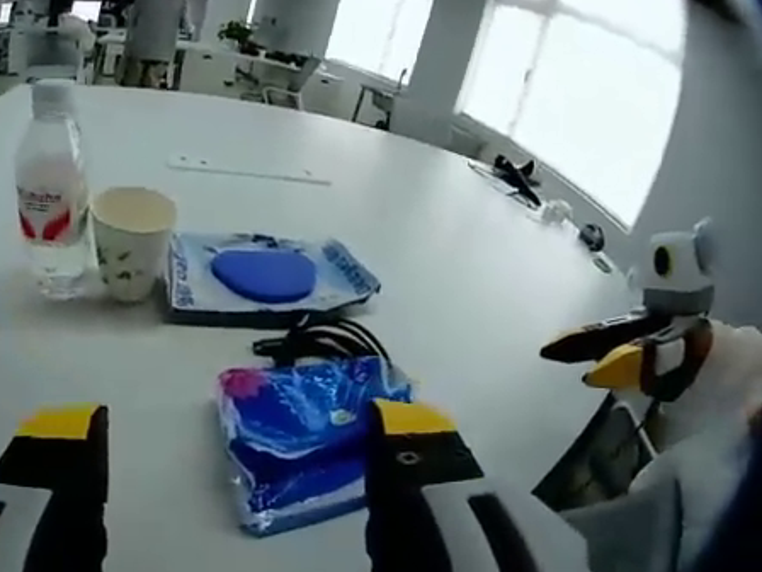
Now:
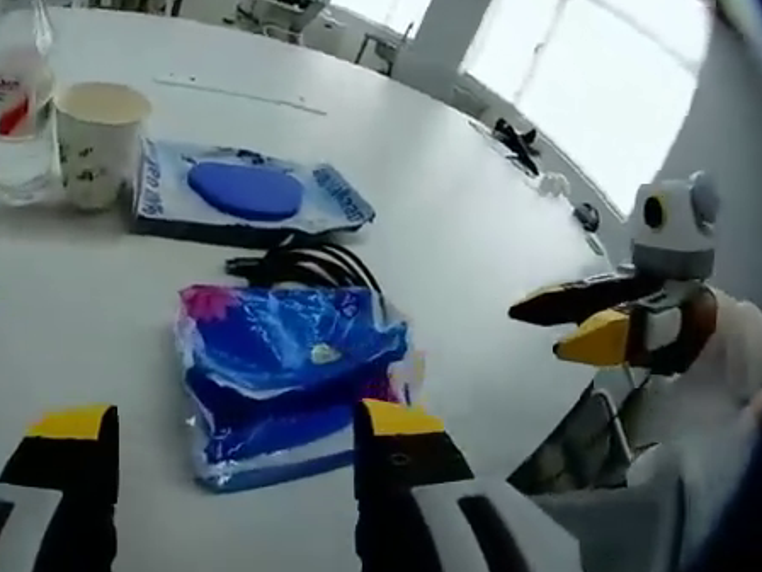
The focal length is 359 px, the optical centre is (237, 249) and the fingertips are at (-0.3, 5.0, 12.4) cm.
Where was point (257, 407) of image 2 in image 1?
[289, 465]
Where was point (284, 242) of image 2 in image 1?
[302, 322]
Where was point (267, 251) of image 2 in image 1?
[288, 331]
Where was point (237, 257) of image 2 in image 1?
[262, 339]
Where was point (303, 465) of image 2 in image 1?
[329, 508]
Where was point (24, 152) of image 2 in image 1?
[64, 252]
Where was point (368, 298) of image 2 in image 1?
[377, 365]
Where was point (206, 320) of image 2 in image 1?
[242, 398]
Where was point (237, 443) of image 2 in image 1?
[274, 495]
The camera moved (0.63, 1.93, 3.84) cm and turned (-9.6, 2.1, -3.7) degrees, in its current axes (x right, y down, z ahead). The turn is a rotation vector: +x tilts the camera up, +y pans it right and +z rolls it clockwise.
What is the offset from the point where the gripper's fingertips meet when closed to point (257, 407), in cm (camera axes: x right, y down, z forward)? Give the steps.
Match in image 1: (289, 465)
Lens distortion: too large to triangulate
Depth ≈ 15.9 cm
Right of the camera ≈ 1.0 cm
Down from the camera ≈ 7.5 cm
From the fingertips = (right, down, depth) - fingertips = (1.0, 7.5, 15.9) - (-0.3, 5.0, 12.4) = (1.3, 2.5, 3.5) cm
Between the fingers? no
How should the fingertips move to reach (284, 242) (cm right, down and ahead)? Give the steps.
Match in image 1: (302, 322)
Lens distortion: too large to triangulate
Depth ≈ 26.9 cm
Right of the camera = (x - centre x) × depth / focal length = (284 - 237) × 26.9 / 359 = 3.5 cm
Down from the camera = (y - centre y) × depth / focal length = (242 - 249) × 26.9 / 359 = -0.5 cm
From the fingertips = (right, down, depth) - fingertips = (3.5, -0.5, 26.9) - (-0.3, 5.0, 12.4) = (3.8, -5.5, 14.5) cm
Between the fingers? no
